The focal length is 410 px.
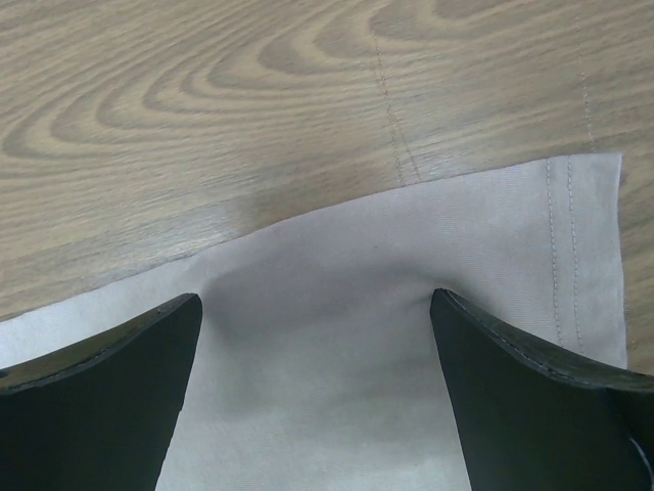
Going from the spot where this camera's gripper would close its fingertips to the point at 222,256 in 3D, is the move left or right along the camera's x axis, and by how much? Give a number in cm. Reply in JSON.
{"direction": "left", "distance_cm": 3.6}

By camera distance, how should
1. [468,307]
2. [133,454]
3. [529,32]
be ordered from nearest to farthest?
[133,454], [468,307], [529,32]

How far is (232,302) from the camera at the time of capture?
15.8 cm

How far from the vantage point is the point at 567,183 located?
0.146m

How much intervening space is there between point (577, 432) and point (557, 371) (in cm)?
1.3

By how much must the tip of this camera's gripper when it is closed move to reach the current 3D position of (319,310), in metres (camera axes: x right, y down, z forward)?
(0.001, 0.005, 0.008)

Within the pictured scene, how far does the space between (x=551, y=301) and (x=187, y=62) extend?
16.3cm

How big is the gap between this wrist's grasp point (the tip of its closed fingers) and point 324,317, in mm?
11

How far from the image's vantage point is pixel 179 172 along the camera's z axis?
155mm

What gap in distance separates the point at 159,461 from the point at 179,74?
13.2 centimetres

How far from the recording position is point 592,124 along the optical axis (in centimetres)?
14.4

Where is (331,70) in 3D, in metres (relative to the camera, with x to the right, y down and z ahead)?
(0.001, -0.065, 0.147)

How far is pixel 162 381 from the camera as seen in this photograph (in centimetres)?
11.5

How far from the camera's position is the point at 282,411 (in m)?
0.162

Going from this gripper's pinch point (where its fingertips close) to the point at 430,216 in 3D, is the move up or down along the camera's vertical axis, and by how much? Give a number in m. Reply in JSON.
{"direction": "up", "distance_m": 0.031}

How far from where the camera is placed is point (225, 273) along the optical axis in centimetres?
15.8

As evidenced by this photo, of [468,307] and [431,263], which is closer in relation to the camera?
[468,307]

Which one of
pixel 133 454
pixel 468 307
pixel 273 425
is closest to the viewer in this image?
pixel 133 454

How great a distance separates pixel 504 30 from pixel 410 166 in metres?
0.058

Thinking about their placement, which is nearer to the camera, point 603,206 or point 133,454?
point 133,454

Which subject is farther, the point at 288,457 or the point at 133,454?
the point at 288,457

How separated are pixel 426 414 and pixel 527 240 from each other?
0.254ft

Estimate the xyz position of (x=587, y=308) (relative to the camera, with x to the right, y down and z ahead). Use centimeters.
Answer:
(9.7, 2.2, 15.0)

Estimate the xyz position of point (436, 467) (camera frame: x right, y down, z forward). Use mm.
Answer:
(43, 88, 160)

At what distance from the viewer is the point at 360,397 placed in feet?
0.522

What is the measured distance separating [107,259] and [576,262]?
181 millimetres

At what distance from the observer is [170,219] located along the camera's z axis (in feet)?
0.514
